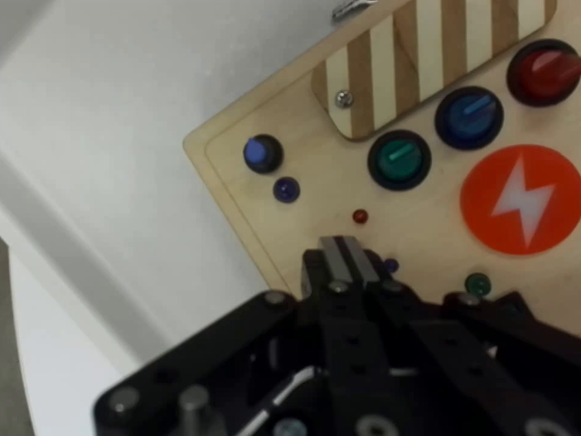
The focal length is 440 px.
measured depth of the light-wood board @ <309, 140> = 17 centimeters
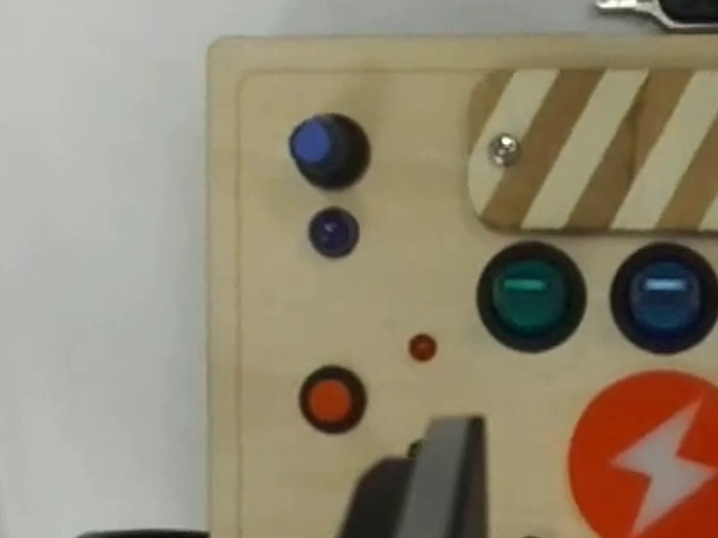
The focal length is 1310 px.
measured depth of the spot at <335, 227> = 28 centimeters
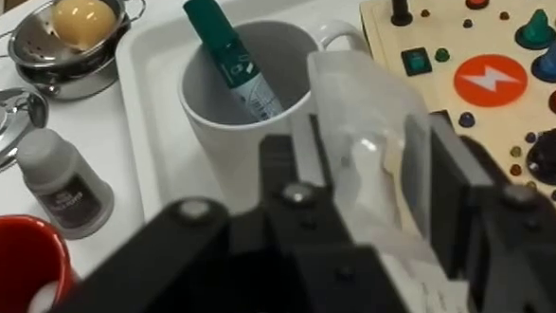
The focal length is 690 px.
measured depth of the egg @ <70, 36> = 54 centimeters
